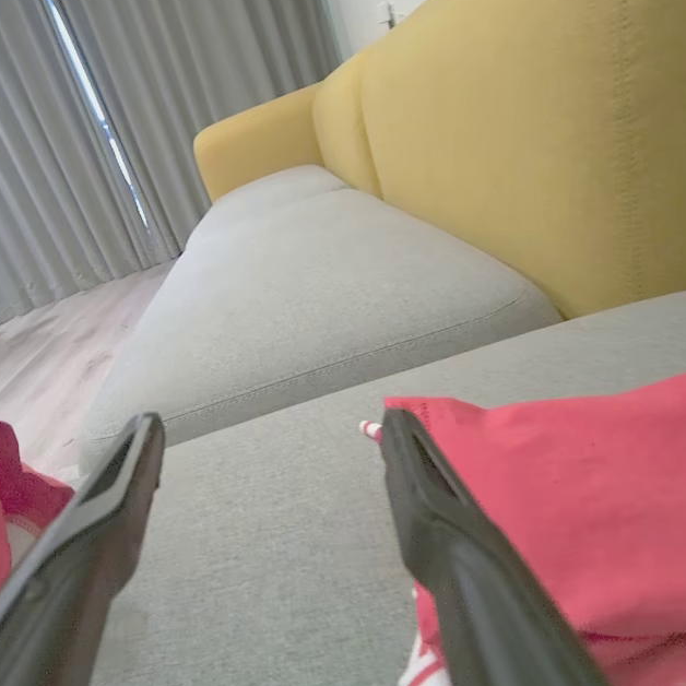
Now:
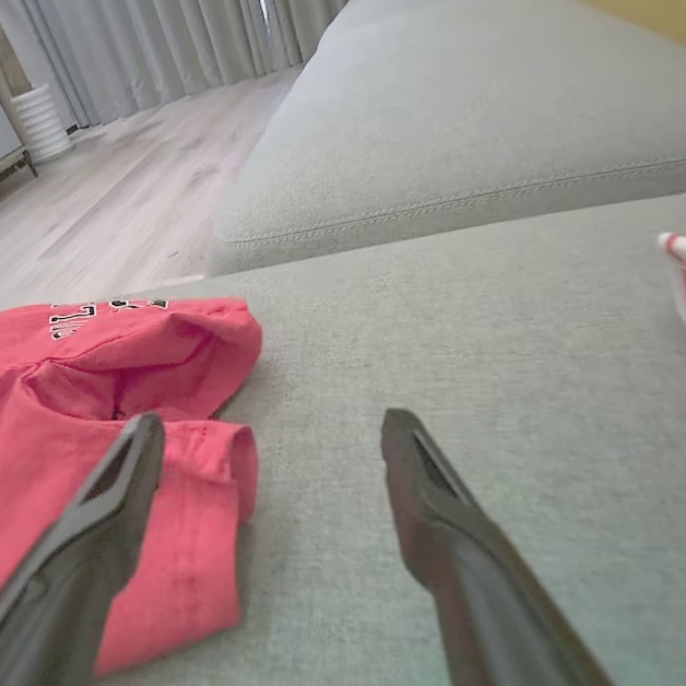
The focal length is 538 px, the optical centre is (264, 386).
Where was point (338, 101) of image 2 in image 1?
[189, 303]
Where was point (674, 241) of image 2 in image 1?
[367, 427]
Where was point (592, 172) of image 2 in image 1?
[381, 346]
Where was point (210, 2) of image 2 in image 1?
[94, 214]
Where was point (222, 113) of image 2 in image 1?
[113, 304]
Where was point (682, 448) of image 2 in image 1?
[389, 590]
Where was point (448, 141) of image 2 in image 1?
[271, 333]
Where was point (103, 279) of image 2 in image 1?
out of view
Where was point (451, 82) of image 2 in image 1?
[275, 282]
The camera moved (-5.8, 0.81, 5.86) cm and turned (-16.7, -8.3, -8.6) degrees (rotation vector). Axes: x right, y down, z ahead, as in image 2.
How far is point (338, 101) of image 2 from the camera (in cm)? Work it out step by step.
Match in image 1: (189, 303)
Lens distortion: small
With the camera's turn undone = (189, 303) rotated by (16.7, 8.3, 8.6) degrees = (291, 126)
Disparity in x = 291 - 338 = -47 px
Pixels from centre = 291 - 264 = 27 px
Depth = (focal length * move right - pixels from centre * move ahead) / disparity = (538 * (-5.8) - 27 * 5.86) / (-47) = (-3120.4 - 158.22) / (-47) = -3278.62 / (-47) = 69.8 cm
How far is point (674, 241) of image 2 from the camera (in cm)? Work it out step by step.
Match in image 1: (367, 427)
Lens distortion: too large to triangulate
Depth by eye ~ 19.0 cm
